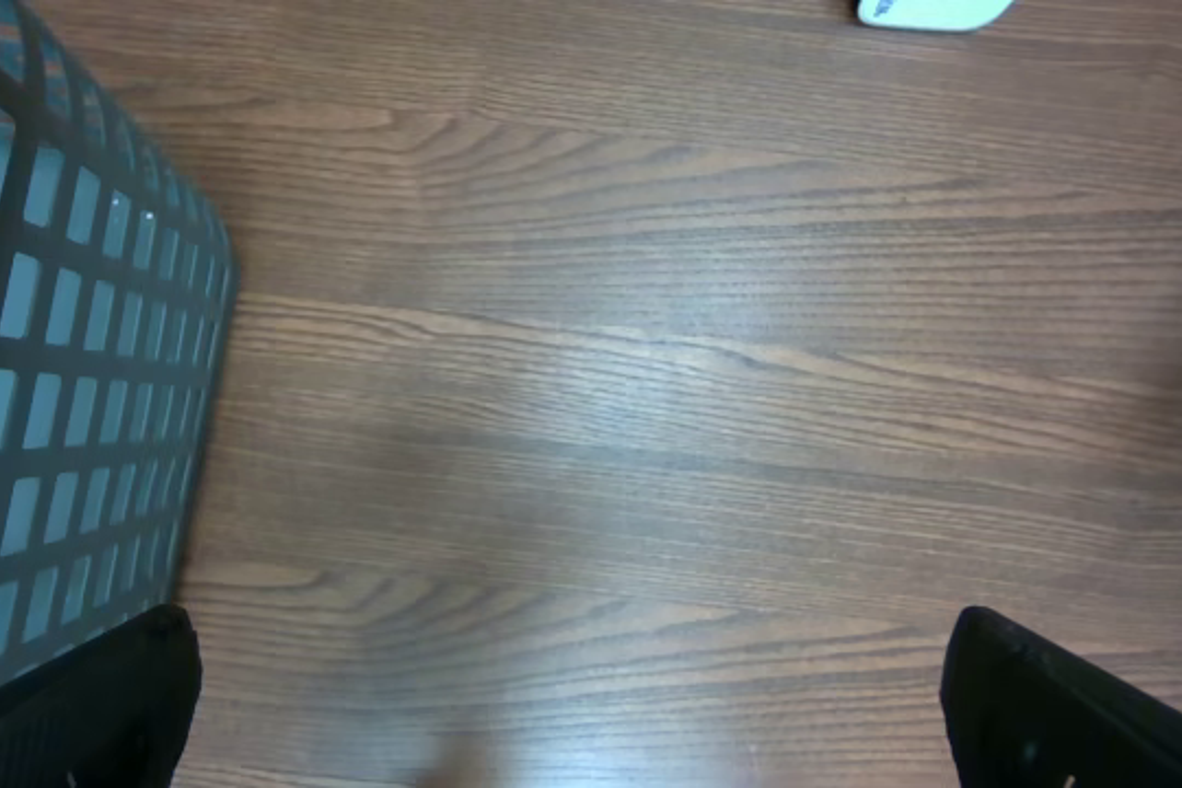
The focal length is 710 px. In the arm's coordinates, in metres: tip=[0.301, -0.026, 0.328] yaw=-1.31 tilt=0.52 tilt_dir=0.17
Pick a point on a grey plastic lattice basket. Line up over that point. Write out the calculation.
Grey plastic lattice basket: pixel (47, 274)
Where the gripper would land: (526, 486)
Offset right in the image ≈ -0.160 m
Offset up in the image ≈ 0.080 m
Image right, in the arm's axes = (cos(yaw), sin(yaw)) = (cos(-1.31), sin(-1.31)) = (0.258, -0.966)
Image up, in the arm's axes = (-sin(yaw), cos(yaw)) = (0.966, 0.258)
Move = offset right × image right + offset up × image up = -0.160 × (0.258, -0.966) + 0.080 × (0.966, 0.258) = (0.036, 0.175) m
Goal = tip + move = (0.301, -0.026) + (0.036, 0.175) = (0.337, 0.149) m
Length of the move = √(0.036² + 0.175²) = 0.179 m
Lined up to begin with (within 0.02 m)? 0.179 ≥ 0.02, so no
